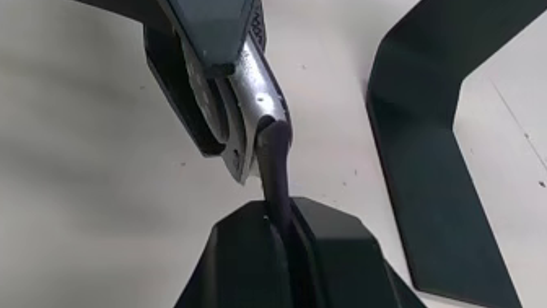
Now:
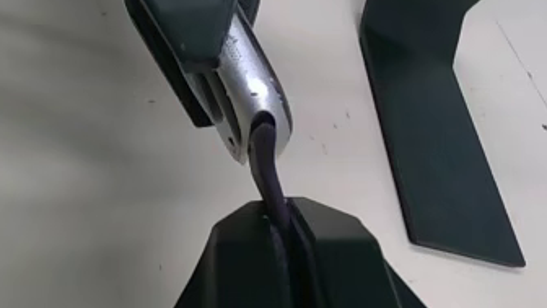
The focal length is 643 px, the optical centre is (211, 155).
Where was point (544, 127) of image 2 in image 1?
[541, 184]
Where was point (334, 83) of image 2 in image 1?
[343, 146]
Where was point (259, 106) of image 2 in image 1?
moved
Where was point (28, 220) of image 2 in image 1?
[83, 264]
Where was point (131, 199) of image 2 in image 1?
[167, 247]
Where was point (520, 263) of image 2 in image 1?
out of view
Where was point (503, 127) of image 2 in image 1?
[501, 185]
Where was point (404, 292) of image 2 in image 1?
on the gripper
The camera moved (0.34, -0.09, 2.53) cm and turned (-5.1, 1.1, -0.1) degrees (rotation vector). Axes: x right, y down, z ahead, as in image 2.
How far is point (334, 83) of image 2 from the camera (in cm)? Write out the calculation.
Match in image 1: (343, 146)
Lens distortion: small
Corrected for the turn = (343, 146) rotated by (5.1, -1.1, 0.1) degrees = (331, 89)
Parallax in y = 89 - 83 = 6 px, too small to triangulate
Depth by eye: about 22.2 cm
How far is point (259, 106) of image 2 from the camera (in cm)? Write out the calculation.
Match in image 1: it moved, so can't triangulate
Depth by eye: about 9.4 cm
